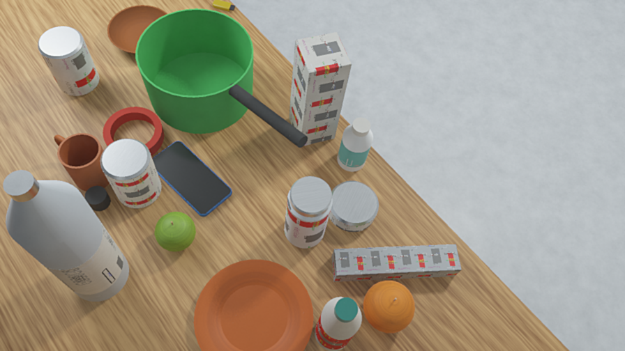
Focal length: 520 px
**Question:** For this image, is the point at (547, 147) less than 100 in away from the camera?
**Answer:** yes

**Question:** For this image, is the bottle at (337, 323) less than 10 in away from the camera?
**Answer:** no

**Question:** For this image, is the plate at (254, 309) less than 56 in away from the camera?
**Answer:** yes

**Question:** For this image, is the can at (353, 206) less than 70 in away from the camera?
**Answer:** yes

